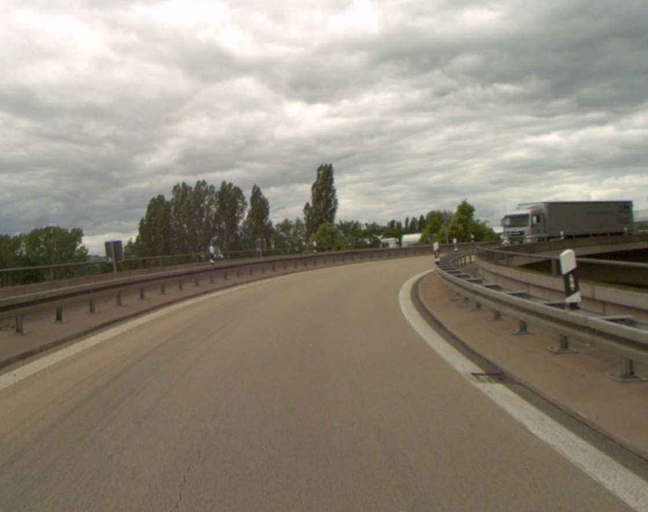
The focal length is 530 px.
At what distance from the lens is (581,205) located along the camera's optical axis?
168ft

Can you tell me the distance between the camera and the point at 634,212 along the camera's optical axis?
56380 mm

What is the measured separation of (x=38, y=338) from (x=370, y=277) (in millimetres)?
15068

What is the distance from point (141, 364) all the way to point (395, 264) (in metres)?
24.4

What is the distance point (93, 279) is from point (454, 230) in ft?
153

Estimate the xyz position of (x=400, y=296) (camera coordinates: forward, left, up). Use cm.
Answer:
(1536, -192, -113)

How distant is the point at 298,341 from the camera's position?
891cm

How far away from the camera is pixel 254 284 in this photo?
18.8 m

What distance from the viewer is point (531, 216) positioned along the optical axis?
1972 inches

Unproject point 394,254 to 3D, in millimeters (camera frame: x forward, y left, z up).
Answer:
(41480, -4772, 129)

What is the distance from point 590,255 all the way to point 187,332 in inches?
1978

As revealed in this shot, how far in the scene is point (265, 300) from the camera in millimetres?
14186

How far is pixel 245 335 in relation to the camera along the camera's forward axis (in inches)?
359

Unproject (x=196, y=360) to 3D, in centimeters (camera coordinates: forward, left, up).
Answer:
(736, 187, -149)

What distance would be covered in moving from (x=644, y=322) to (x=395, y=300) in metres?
7.41

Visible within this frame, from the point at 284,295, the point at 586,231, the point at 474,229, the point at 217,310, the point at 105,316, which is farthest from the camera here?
the point at 474,229

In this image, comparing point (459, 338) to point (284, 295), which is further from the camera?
point (284, 295)

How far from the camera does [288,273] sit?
24.0 metres

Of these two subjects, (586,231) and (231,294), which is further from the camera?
(586,231)

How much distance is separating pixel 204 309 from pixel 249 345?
4354 mm

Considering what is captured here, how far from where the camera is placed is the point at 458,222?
182 feet

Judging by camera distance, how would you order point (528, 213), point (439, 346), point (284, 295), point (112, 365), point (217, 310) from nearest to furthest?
point (112, 365)
point (439, 346)
point (217, 310)
point (284, 295)
point (528, 213)

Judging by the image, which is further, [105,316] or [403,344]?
[105,316]
